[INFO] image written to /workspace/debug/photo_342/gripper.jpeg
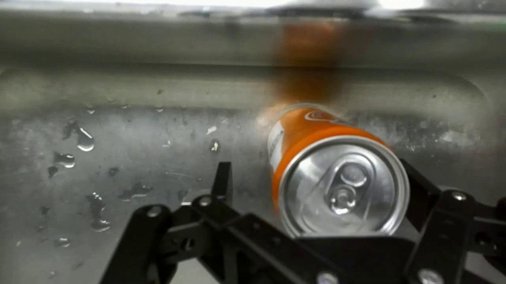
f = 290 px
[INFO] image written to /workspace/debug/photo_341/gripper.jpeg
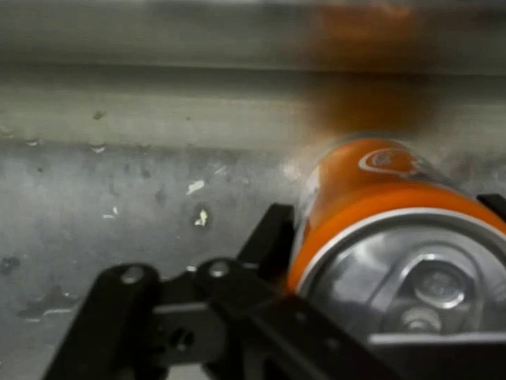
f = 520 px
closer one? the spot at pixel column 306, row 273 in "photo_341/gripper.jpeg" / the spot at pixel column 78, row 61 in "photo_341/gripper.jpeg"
Should be the spot at pixel column 306, row 273 in "photo_341/gripper.jpeg".
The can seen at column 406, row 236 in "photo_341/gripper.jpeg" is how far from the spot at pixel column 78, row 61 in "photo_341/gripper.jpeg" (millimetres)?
Roughly 140 mm in a straight line.
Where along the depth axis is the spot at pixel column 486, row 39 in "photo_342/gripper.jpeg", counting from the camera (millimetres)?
Around 109 mm.
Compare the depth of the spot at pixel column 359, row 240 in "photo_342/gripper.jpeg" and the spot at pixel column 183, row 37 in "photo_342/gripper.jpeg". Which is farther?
The farther one is the spot at pixel column 183, row 37 in "photo_342/gripper.jpeg".
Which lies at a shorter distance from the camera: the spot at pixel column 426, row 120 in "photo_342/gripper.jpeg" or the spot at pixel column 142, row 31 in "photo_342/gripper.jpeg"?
Closer: the spot at pixel column 142, row 31 in "photo_342/gripper.jpeg"
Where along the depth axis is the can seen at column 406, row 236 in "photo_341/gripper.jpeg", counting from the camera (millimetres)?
It's 118 mm away.
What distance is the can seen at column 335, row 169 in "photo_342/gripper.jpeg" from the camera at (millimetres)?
It's 120 mm away.
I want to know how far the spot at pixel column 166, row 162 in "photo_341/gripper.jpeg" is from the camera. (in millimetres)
Close to 210 mm.
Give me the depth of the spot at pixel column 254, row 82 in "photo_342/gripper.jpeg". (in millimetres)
Roughly 210 mm from the viewpoint.
